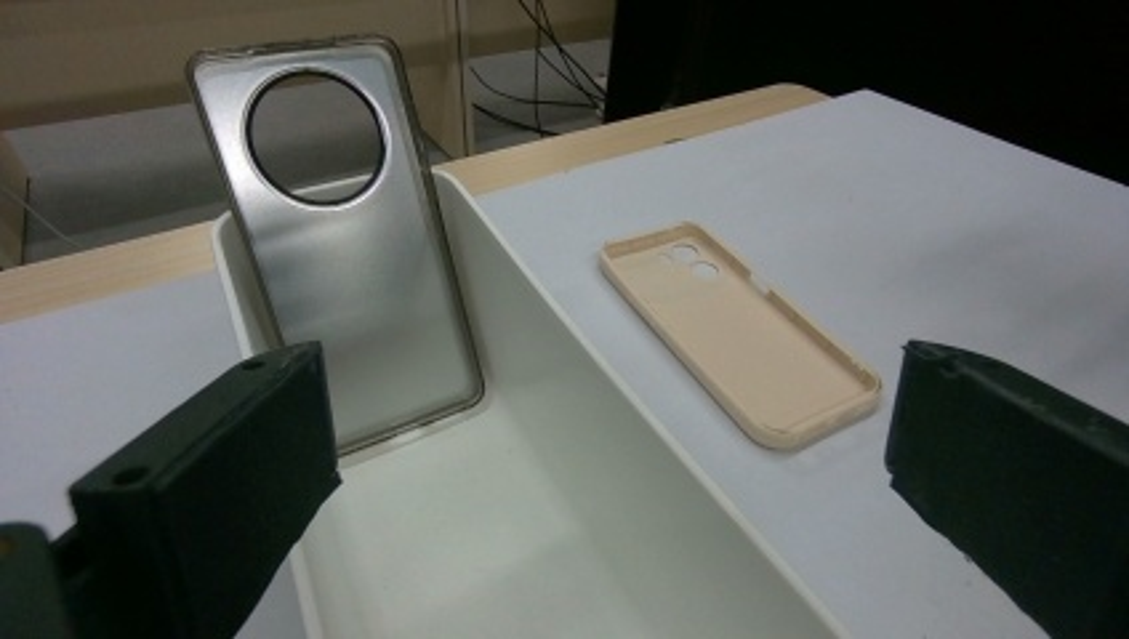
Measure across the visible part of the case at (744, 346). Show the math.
Real span ≈ 17.0 cm
Edges: (617, 240), (837, 425)
Span in pixels = √((837 - 617)² + (425 - 240)²) = 287 px
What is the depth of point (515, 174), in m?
0.496
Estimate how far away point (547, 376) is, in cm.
21.4
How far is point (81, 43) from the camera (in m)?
1.207
